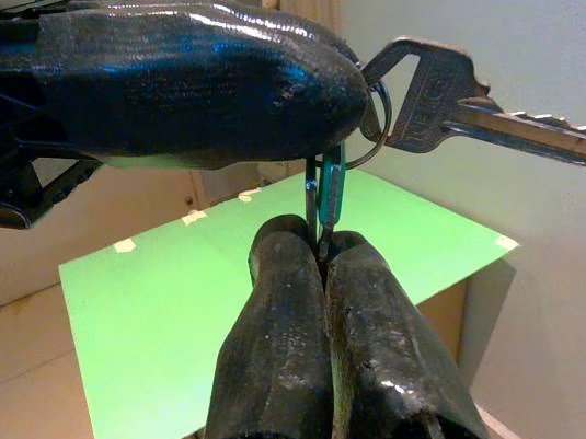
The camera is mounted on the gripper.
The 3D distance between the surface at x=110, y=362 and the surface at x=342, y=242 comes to 51.6 cm.
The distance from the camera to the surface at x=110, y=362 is 52.3 cm.
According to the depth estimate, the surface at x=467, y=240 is 69.4 cm from the camera.
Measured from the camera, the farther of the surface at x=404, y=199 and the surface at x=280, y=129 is the surface at x=404, y=199.
